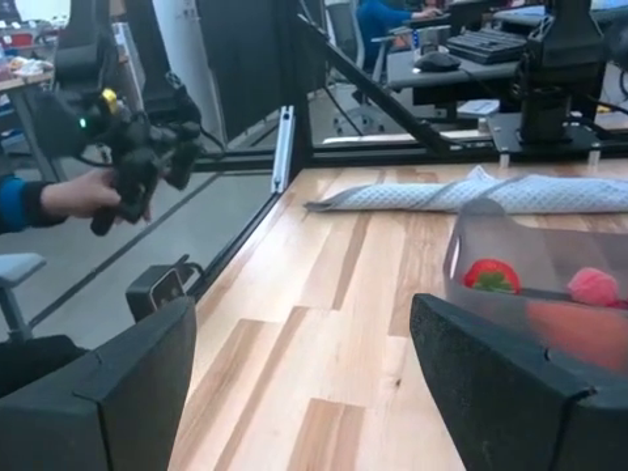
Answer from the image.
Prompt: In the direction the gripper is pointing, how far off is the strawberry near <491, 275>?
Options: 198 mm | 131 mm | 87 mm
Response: 198 mm

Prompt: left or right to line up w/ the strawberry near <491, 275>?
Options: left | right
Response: right

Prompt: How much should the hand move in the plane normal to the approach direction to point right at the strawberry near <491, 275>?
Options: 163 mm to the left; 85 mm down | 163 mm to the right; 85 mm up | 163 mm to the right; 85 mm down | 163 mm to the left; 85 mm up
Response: 163 mm to the right; 85 mm down

